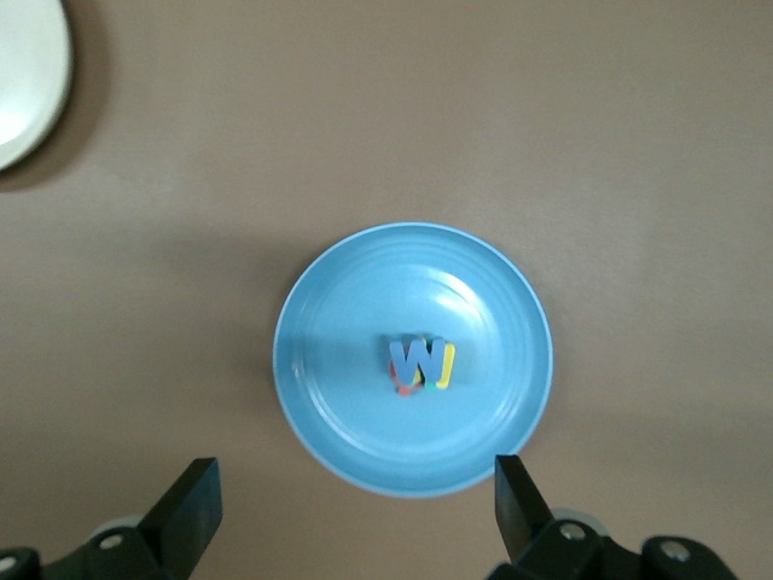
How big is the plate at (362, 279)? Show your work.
Physical span ~ 19.7 cm
Edge pixels: (273, 360), (552, 360)
Apparent span = 552 - 273 = 279 px
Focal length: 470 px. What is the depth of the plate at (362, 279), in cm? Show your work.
Depth = focal length * physical span / apparent span = 470 * 19.7 / 279 = 33.2 cm
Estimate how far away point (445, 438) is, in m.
0.35
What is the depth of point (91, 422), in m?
0.38
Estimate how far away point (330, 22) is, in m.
0.34
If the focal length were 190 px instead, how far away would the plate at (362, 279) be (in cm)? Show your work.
Depth = focal length * physical span / apparent span = 190 * 19.7 / 279 = 13.4 cm
